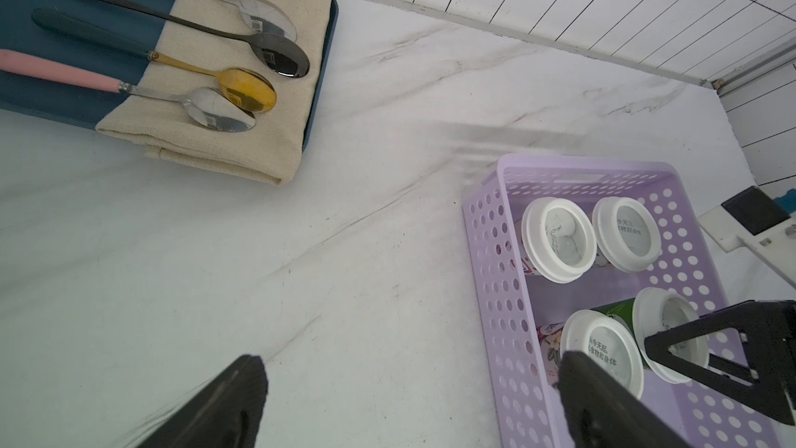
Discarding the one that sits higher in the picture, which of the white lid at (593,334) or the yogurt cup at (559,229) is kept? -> The white lid
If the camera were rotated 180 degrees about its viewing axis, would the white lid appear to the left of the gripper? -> Yes
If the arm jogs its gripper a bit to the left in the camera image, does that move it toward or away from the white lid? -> Away from
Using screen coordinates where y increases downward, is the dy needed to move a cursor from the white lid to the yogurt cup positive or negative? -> Negative
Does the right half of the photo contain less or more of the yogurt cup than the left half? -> More
